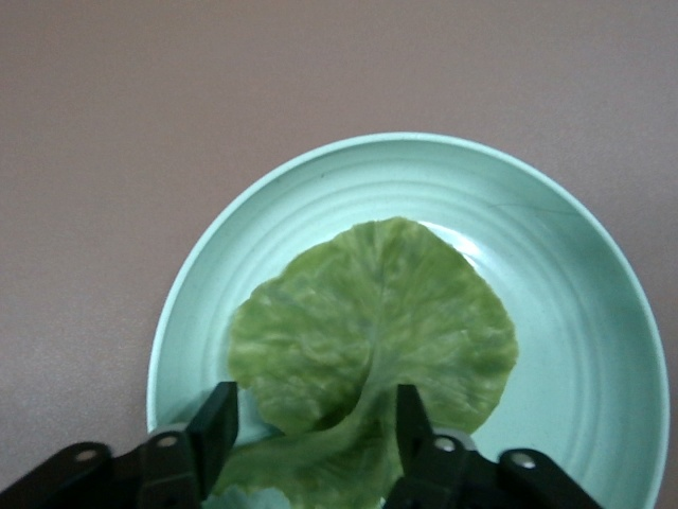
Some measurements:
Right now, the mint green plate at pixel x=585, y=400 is 11.5 cm from the gripper tips.
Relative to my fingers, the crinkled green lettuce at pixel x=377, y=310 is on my right.
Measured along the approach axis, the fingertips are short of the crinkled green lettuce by 0.9 cm.
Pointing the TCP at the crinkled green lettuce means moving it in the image up.
